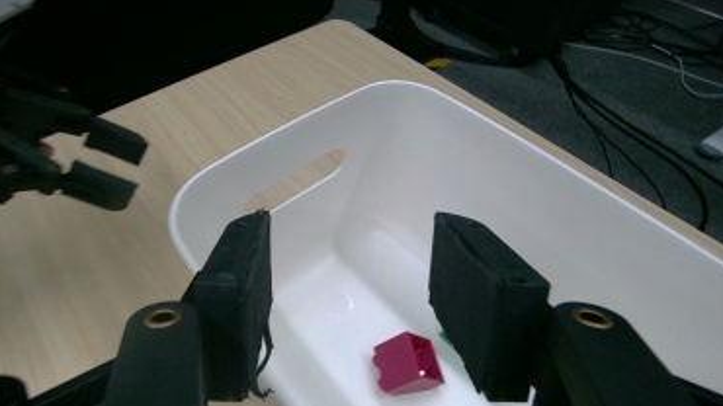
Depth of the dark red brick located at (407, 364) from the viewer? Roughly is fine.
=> 27 centimeters
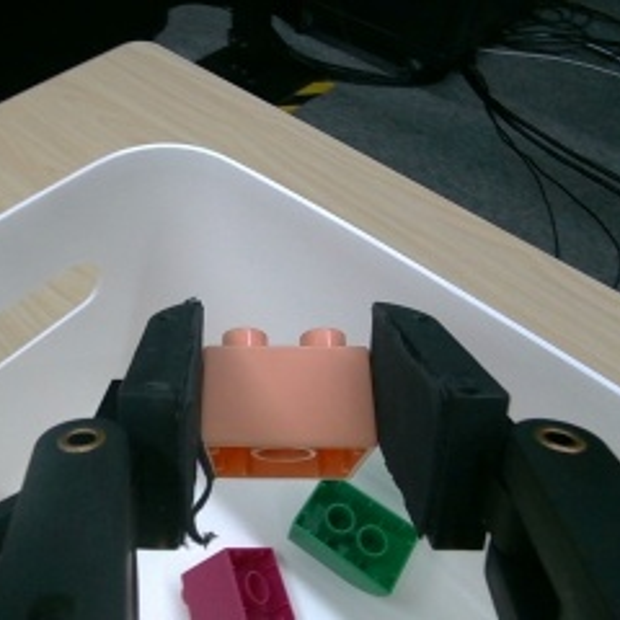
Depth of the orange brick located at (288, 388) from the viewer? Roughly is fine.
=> 10 centimeters
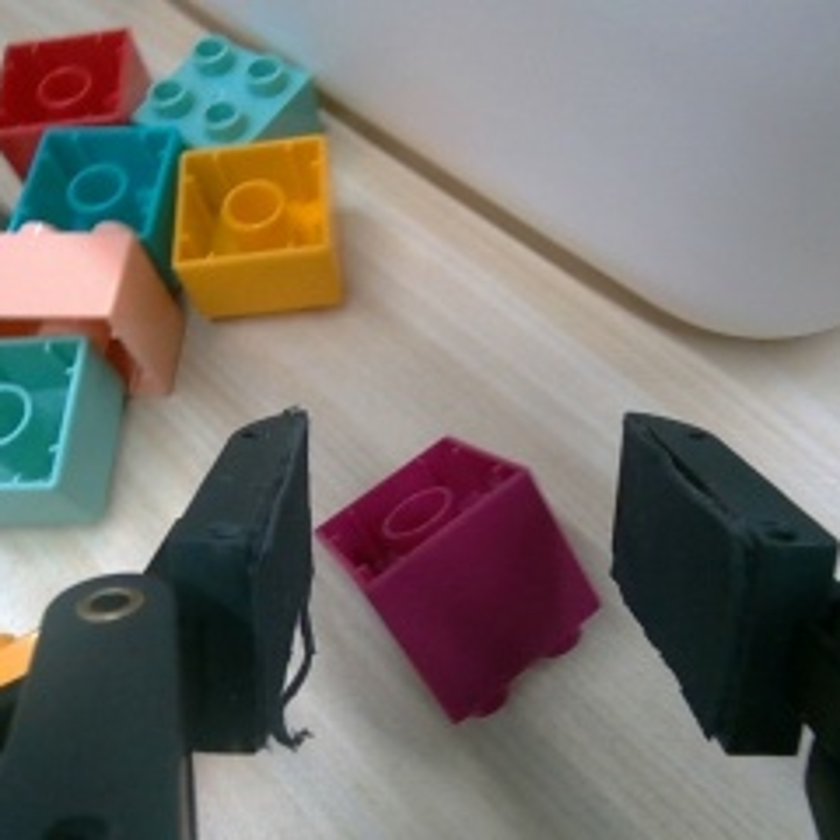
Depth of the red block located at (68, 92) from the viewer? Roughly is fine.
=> 19 centimeters
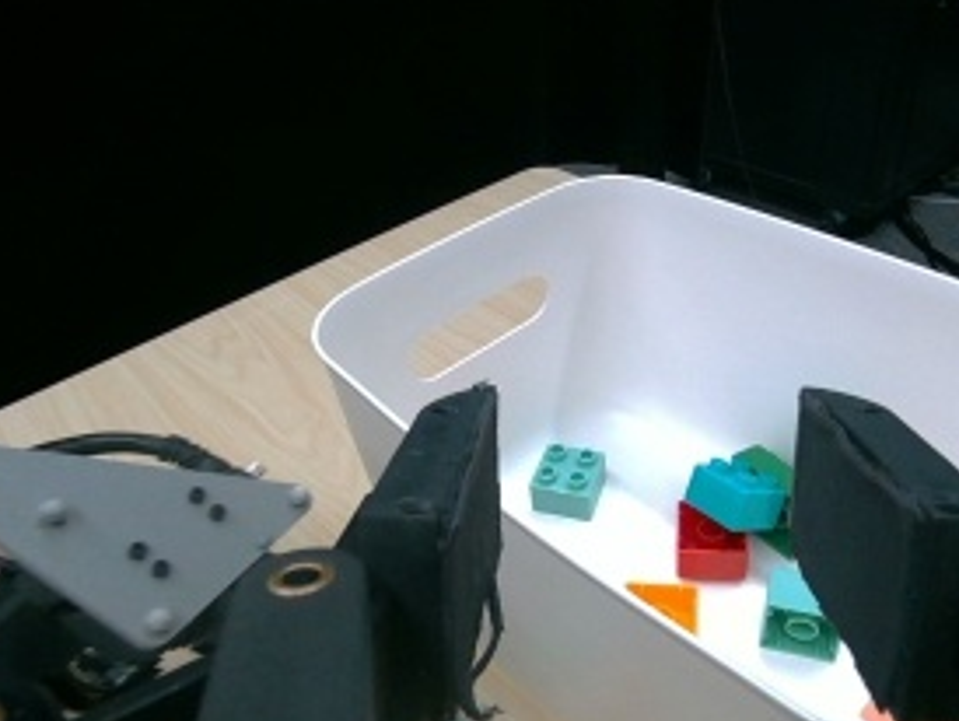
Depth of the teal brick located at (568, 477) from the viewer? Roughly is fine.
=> 38 centimeters
